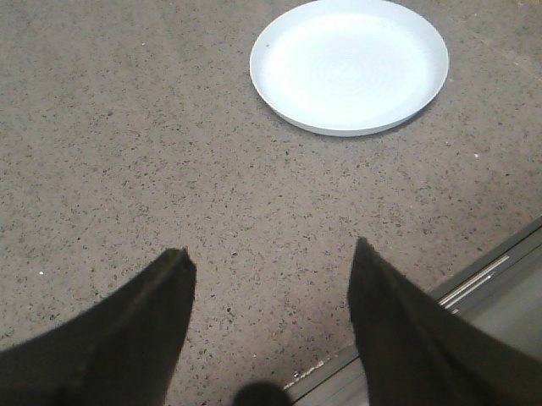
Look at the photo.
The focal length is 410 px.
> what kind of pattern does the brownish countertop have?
small speckles
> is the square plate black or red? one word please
neither, it's round and white
> Which is nearer to us in this shot, point [370, 172] or point [402, 27]? Answer in a sentence.
Comparing point [370, 172] and point [402, 27], the smaller distance from the camera belongs to point [370, 172].
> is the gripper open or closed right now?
it's open
> Which is further off, point [52, 375] or point [19, 174]? Answer in a sentence.
Ranking point [52, 375] and point [19, 174] by depth, the farther comes out as point [19, 174].
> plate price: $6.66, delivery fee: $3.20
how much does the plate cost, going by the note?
the plate costs $6.66.
> Say which is more distant from the camera: point [144, 66] or point [411, 85]. Answer in a sentence.
For point [144, 66] versus point [411, 85], the deeper object is point [144, 66].
> Camera distance of point [36, 372], in centimeters? Answer in a sentence.
Point [36, 372] is at a depth of 6.3 cm.
